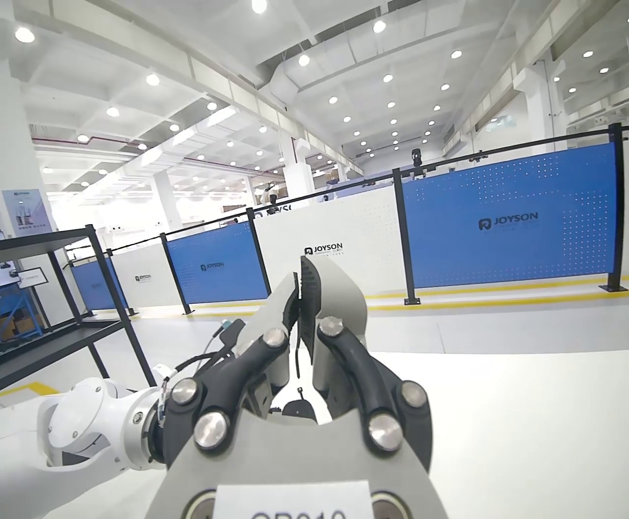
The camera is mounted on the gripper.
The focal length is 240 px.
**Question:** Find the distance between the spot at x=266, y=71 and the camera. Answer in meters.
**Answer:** ~3.813 meters.

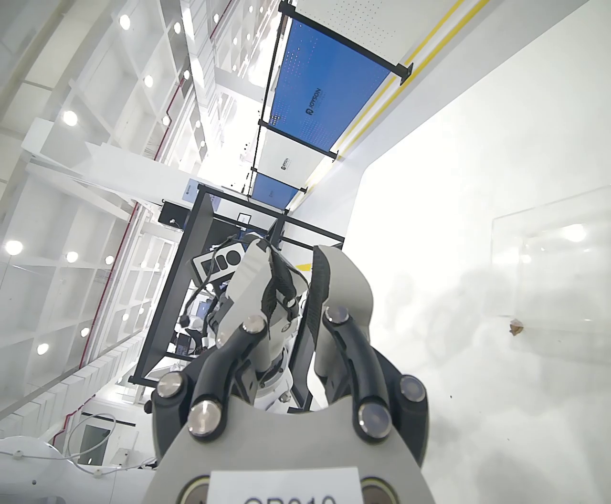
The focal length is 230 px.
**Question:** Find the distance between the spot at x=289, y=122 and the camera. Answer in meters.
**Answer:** ~3.146 meters.

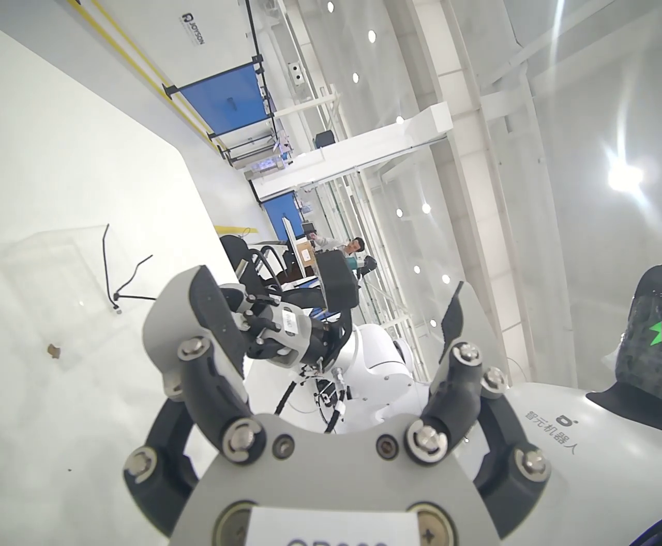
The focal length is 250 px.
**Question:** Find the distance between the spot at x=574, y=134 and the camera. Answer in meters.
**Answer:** ~2.744 meters.

